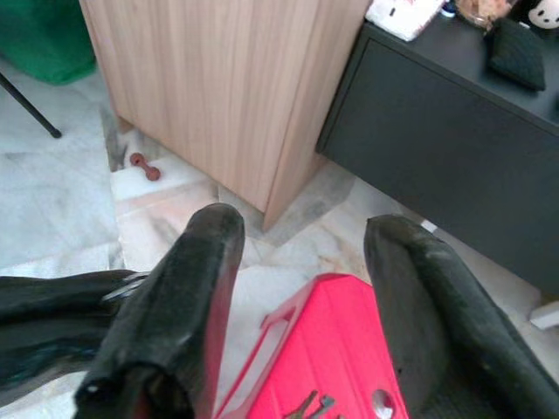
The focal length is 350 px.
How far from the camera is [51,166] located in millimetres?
826

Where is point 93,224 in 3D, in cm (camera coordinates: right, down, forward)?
(-40.1, 4.2, 76.3)

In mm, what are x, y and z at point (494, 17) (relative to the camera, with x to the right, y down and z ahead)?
(337, -293, 550)

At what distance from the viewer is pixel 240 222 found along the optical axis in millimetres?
94

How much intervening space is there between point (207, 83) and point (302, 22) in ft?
0.723

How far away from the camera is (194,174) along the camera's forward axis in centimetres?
86.2

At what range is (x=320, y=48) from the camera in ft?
1.443

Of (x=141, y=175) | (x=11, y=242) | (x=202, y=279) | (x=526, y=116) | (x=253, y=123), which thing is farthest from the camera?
(x=141, y=175)

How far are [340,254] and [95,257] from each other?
52.2 cm

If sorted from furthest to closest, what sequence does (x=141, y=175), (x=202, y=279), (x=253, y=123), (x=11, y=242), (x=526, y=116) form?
(x=141, y=175) → (x=11, y=242) → (x=253, y=123) → (x=526, y=116) → (x=202, y=279)

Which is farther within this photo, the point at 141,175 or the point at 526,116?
the point at 141,175

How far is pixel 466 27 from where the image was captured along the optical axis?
551 mm

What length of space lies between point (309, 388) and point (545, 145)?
1.481 feet

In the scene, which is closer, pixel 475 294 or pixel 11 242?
pixel 475 294

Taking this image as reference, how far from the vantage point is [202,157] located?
2.481ft

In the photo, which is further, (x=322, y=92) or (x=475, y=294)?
(x=322, y=92)

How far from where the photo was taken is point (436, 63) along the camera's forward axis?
1.567ft

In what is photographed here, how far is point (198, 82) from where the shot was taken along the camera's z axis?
0.591 metres

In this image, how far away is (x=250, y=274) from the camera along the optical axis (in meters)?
0.737

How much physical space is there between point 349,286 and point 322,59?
29.4 centimetres

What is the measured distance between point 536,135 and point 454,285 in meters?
0.534

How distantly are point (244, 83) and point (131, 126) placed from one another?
0.492 meters

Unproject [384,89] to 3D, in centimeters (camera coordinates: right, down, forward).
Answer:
(16.1, -17.7, 53.7)
